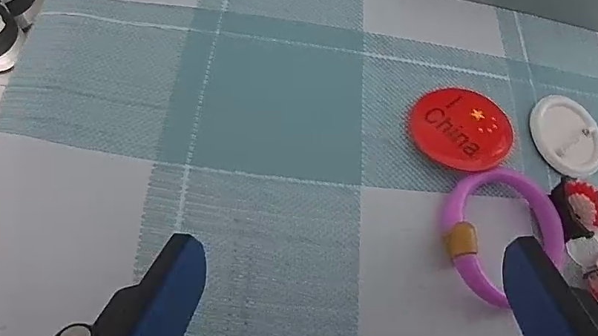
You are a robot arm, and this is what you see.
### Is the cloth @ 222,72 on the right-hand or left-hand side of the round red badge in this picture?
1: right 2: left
2

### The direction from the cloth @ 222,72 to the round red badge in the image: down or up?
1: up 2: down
2

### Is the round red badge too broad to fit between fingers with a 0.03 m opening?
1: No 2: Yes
2

